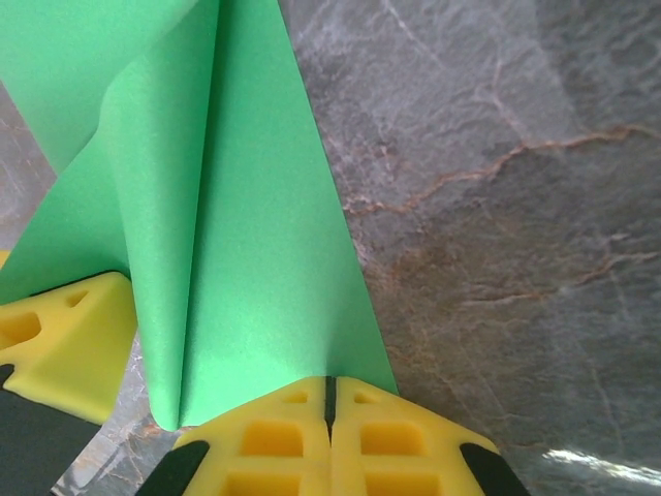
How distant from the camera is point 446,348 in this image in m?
0.072

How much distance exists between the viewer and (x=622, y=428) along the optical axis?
60 millimetres

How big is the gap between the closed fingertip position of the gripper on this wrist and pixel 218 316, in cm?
3.7

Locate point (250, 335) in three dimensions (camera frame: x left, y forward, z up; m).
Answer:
(0.021, 0.102, -0.023)

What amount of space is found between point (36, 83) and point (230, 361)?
0.092m

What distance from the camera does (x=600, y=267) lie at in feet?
0.174

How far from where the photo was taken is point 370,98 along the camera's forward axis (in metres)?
0.061

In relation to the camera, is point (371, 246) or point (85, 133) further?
point (85, 133)

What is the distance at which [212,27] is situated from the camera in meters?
0.068

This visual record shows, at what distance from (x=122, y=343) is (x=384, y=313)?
0.266 ft

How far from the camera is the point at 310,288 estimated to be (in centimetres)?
8.4

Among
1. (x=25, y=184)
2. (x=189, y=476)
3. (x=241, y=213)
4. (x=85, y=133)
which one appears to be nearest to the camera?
(x=189, y=476)

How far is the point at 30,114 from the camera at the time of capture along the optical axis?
0.385ft

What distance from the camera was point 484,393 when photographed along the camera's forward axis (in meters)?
0.071

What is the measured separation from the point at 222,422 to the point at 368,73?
0.203 feet

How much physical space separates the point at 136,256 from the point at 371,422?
0.065 metres

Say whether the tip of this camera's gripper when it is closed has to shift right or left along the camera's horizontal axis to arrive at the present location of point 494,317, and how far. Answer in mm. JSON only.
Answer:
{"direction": "right", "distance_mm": 25}

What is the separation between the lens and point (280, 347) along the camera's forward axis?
98 millimetres

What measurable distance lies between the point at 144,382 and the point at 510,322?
146 millimetres

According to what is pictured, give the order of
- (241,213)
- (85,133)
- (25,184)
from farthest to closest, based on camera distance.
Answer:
(25,184), (85,133), (241,213)

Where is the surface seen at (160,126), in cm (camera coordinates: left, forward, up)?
(3.2, 7.4, 2.2)

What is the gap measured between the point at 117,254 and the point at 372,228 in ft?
0.266

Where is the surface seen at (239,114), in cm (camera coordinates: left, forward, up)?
(1.8, 7.5, 2.4)

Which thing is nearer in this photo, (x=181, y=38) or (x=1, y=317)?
(x=181, y=38)

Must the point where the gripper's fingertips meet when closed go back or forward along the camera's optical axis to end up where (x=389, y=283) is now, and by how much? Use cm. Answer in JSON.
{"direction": "back", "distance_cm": 2.0}

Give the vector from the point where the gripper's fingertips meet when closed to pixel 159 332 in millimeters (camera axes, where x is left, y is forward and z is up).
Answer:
(48, 16, 11)

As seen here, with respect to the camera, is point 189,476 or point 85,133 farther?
point 85,133
